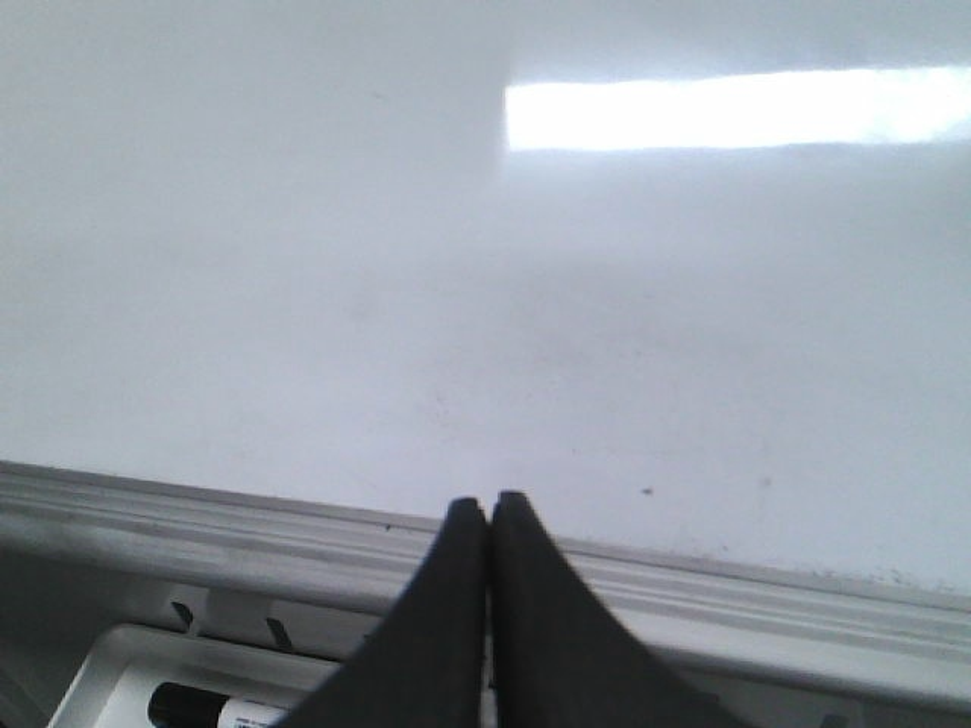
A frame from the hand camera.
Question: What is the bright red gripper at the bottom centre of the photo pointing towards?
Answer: The gripper is black, not red; it points upwards

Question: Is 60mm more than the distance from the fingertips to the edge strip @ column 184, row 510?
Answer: no

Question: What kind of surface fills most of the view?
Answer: A smooth, glossy white panel

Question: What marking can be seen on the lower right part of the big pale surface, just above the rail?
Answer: A few small dark specks

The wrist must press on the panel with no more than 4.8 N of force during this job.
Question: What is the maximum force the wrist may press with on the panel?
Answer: The wrist may press with at most 4.8 N.

